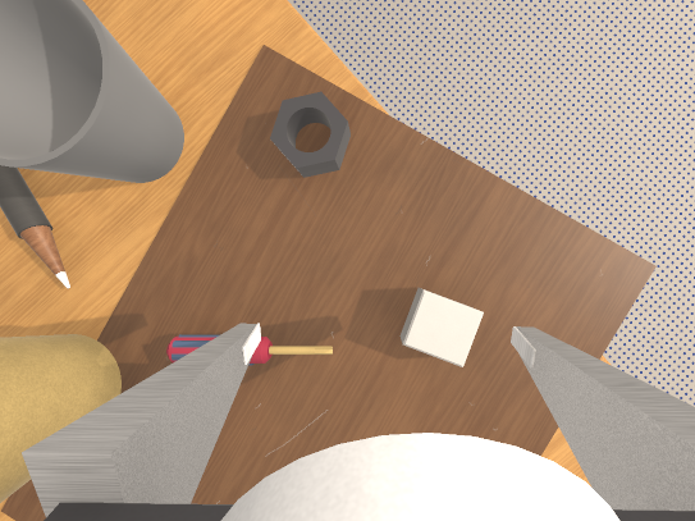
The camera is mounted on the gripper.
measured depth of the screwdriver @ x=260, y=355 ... 7.9in
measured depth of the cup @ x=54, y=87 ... 7.9in
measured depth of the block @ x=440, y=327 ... 7.1in
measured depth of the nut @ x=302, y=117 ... 8.1in
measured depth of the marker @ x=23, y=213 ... 8.6in
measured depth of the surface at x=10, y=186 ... 8.7in
